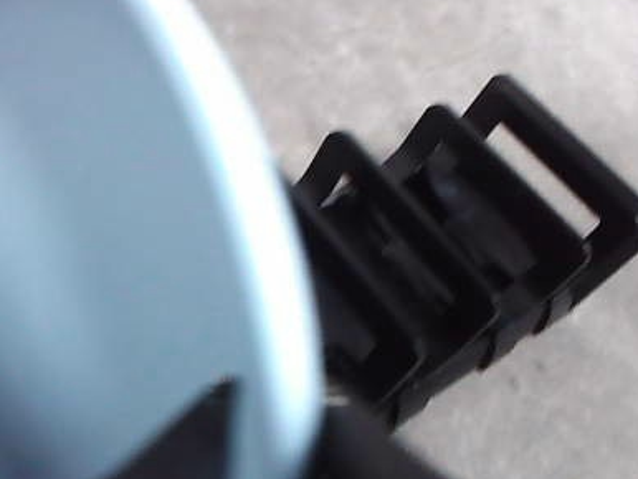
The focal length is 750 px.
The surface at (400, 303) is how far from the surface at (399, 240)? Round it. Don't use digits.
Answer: Three centimetres.
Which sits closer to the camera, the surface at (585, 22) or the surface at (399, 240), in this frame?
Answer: The surface at (399, 240).
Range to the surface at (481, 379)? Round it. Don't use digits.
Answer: Thirty-eight centimetres.
